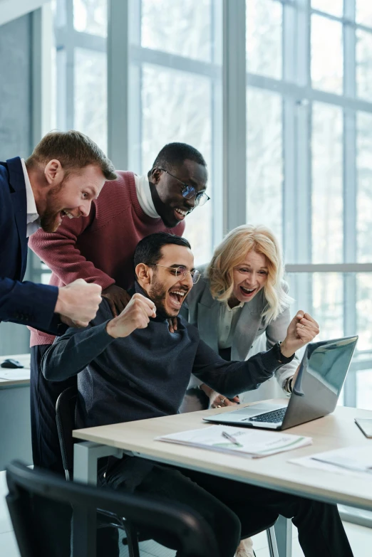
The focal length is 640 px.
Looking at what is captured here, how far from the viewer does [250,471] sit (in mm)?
1335

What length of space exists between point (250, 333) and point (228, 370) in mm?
359

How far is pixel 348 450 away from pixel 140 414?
27.2 inches

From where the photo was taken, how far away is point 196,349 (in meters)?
2.24

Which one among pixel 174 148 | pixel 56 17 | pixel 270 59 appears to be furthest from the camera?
pixel 56 17

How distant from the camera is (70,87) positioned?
4.74 m

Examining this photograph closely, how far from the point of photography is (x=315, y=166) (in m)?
3.71

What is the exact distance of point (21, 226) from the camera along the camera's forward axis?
5.94 feet

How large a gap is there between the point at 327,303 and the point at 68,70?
8.47 feet

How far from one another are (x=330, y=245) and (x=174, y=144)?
1524 mm

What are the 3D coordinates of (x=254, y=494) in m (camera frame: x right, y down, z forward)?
(0.20, 0.63, 1.89)

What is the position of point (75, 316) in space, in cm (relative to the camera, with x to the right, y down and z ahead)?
(-29, 10, 171)

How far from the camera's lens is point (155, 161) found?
253 centimetres

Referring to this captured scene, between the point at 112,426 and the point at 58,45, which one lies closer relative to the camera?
the point at 112,426

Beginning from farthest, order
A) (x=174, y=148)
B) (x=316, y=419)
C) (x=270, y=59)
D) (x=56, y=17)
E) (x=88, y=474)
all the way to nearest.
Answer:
(x=56, y=17)
(x=270, y=59)
(x=174, y=148)
(x=316, y=419)
(x=88, y=474)

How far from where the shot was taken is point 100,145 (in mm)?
4164

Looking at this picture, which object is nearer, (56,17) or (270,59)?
(270,59)

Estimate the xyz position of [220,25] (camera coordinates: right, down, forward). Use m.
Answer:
(0.20, -1.50, 3.81)

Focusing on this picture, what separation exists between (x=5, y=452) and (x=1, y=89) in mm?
3549

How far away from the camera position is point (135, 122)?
3889 millimetres

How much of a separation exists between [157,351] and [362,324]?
1.91 m

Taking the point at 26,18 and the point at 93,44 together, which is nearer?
the point at 93,44

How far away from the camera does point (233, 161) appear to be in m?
3.71
